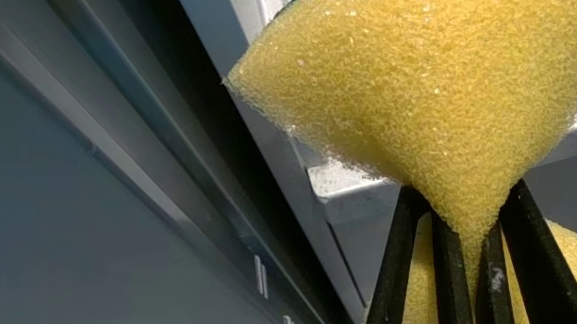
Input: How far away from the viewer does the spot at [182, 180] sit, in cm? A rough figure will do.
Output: 26 centimetres
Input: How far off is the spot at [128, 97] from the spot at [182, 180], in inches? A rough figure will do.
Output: 2 inches
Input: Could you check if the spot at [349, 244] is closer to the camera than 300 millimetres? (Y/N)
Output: N
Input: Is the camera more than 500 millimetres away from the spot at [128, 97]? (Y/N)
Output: N
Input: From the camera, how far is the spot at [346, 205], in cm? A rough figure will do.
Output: 38 centimetres
